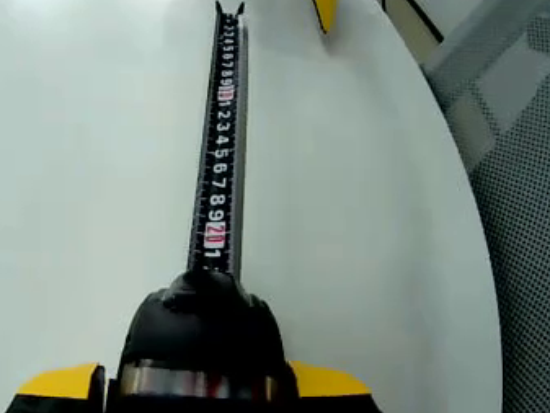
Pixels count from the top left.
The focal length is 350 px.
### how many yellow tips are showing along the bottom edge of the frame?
There are two yellow tips along the bottom edge.

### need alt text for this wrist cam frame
A black measuring tape extends across a white table, with a grey mesh surface off to the right.

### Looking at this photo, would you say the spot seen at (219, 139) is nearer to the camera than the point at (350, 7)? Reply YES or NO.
YES

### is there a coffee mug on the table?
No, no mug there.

